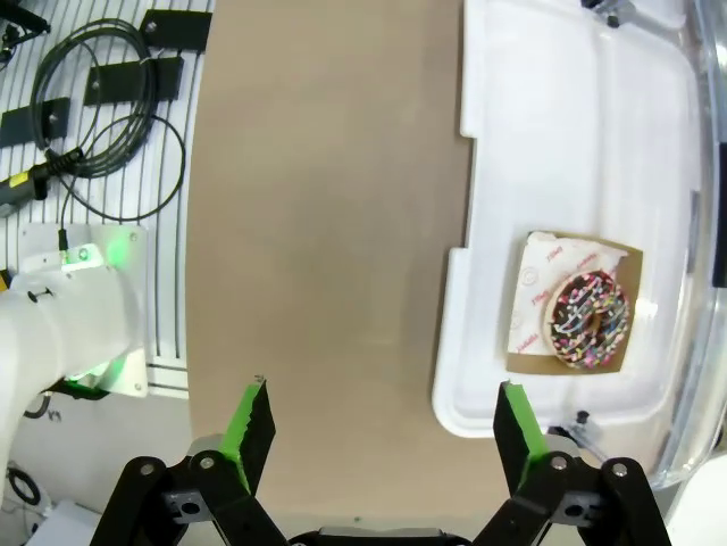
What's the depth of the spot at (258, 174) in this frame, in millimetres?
354 mm

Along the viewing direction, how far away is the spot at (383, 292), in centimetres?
37.6 cm

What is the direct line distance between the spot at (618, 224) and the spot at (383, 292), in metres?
0.259 m

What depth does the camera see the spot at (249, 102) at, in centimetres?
34.3 cm

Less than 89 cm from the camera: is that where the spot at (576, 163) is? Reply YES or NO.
YES

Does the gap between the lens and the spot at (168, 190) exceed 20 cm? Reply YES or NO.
YES

